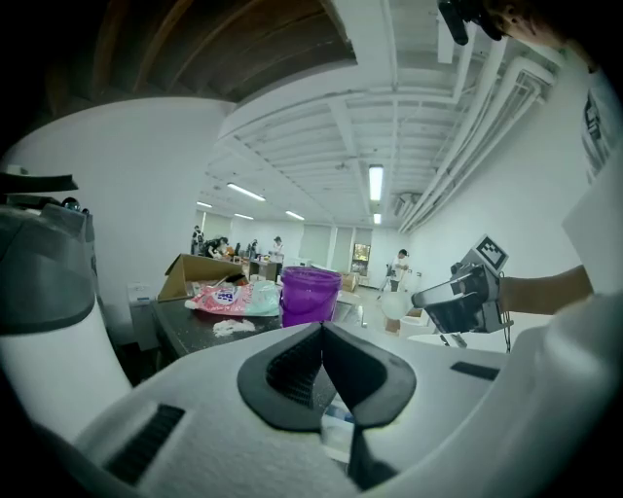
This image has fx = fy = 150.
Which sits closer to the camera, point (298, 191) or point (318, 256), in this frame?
point (298, 191)
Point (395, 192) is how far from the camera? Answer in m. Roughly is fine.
2.9
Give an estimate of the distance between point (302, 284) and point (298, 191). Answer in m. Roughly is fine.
3.7
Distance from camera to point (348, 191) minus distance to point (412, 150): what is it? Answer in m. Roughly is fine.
1.7
